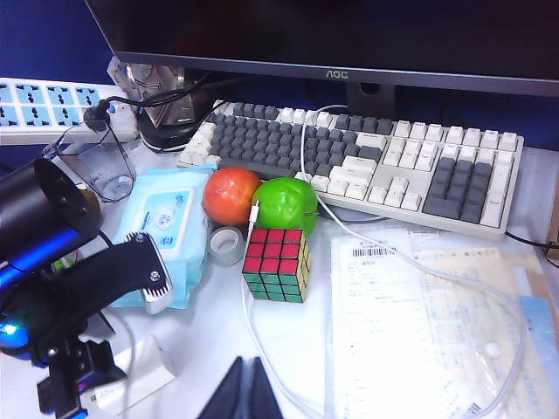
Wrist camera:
(1) Moving from the blue wipes pack to the green apple, does the horizontal pixel coordinate increase?
(a) no
(b) yes
Solution: b
(2) Moving the blue wipes pack away from the photo's centre by pulling: which side is the puller on, left or right?
(a) left
(b) right
Solution: a
